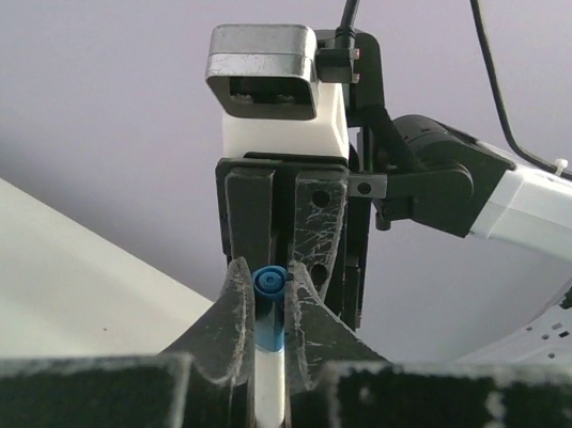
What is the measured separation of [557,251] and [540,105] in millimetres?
370

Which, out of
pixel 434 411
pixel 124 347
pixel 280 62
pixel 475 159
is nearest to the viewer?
pixel 434 411

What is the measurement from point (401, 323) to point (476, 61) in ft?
1.326

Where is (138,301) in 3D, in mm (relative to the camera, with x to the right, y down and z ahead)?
(-191, 113, 589)

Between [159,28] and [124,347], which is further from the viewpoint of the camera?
[159,28]

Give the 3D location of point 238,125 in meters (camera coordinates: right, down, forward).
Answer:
(-0.022, -0.041, 0.215)

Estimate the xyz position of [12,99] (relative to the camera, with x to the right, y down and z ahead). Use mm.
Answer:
(-426, -178, 704)

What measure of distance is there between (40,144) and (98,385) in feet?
2.603

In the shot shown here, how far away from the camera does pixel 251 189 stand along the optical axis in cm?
20.3

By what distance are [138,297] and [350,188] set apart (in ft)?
1.531

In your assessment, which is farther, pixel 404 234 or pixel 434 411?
pixel 404 234

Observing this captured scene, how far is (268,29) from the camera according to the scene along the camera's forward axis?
182mm

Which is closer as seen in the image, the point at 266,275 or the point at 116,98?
the point at 266,275

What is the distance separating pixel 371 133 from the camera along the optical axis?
278 millimetres

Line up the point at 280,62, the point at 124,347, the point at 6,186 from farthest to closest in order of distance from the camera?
the point at 6,186, the point at 124,347, the point at 280,62

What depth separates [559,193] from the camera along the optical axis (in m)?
0.303

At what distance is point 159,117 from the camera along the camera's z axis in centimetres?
68.4

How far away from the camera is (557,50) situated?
1.940 ft

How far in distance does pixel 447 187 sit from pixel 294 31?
0.506 ft

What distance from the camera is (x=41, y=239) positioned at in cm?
58.4

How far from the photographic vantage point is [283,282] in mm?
126

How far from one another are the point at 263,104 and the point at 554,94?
0.557 meters

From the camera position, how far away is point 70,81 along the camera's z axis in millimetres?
684
